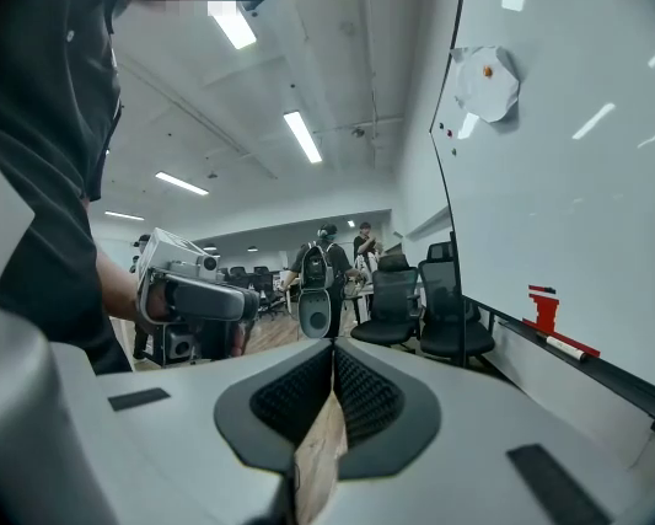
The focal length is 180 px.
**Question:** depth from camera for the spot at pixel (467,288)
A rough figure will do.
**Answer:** ~29 in

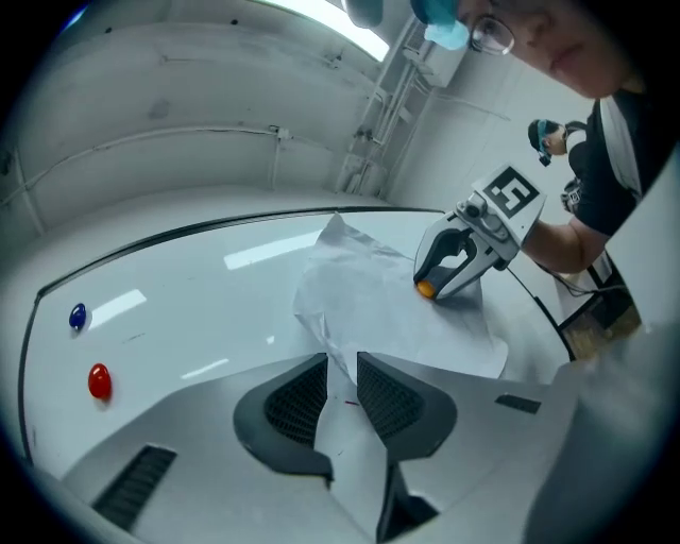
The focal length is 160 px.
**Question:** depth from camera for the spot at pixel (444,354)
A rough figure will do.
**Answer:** ~6 in

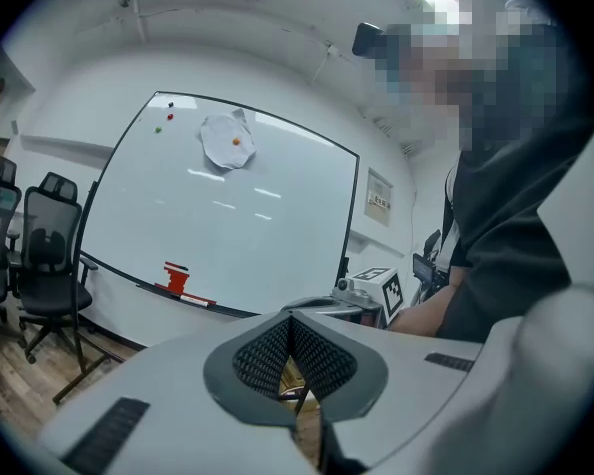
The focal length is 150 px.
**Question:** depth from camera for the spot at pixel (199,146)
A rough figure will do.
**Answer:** ~21 in

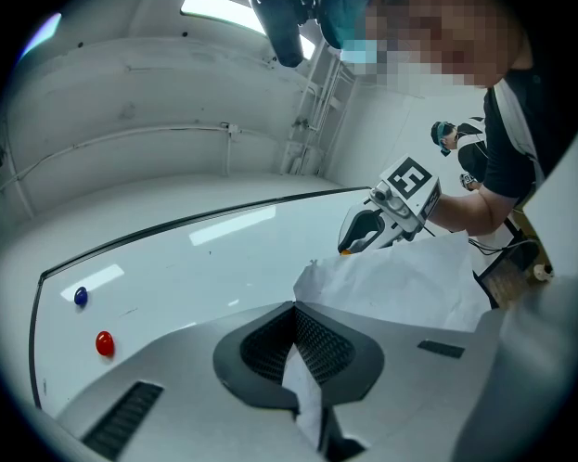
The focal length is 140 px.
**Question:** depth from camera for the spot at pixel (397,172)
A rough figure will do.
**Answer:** ~7 in

